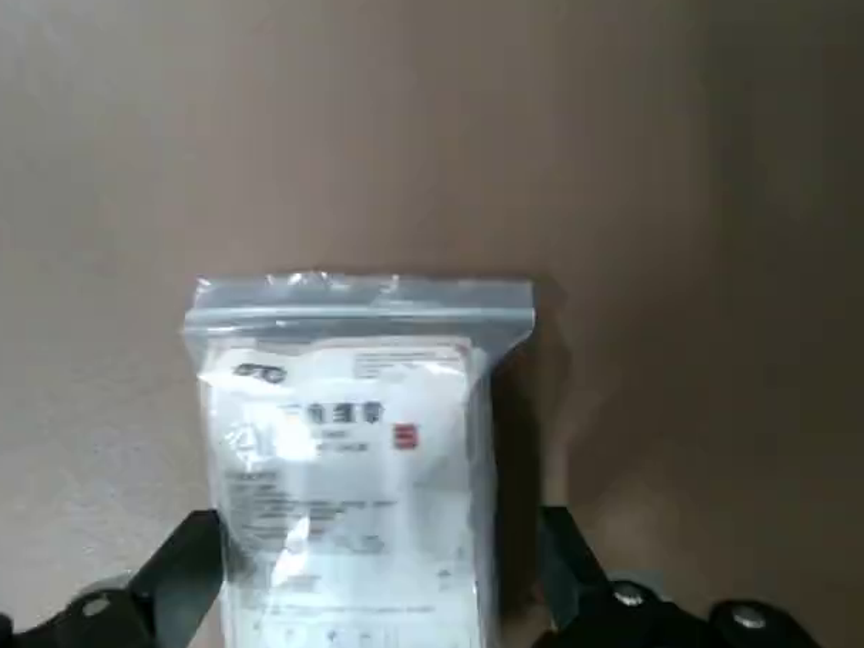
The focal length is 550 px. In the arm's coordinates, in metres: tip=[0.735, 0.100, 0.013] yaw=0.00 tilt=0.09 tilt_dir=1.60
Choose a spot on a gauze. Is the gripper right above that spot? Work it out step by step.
Gauze: at (350, 469)
Spot straight below the gripper: (384, 514)
Offset right in the image ≈ -0.006 m
Offset up in the image ≈ 0.020 m
Image right, in the arm's axes = (cos(yaw), sin(yaw)) = (cos(0.00), sin(0.00)) = (1.000, 0.000)
Image up, in the arm's axes = (-sin(yaw), cos(yaw)) = (0.000, 1.000)
Move = offset right · image right + offset up · image up = -0.006 · (1.000, 0.000) + 0.020 · (0.000, 1.000) = (-0.006, 0.020) m
Goal = tip + move = (0.735, 0.100) + (-0.006, 0.020) = (0.729, 0.120) m
Length of the move = √((-0.006)² + 0.020²) = 0.021 m
Lined up (within 0.02 m)? 0.021 ≥ 0.02, so no
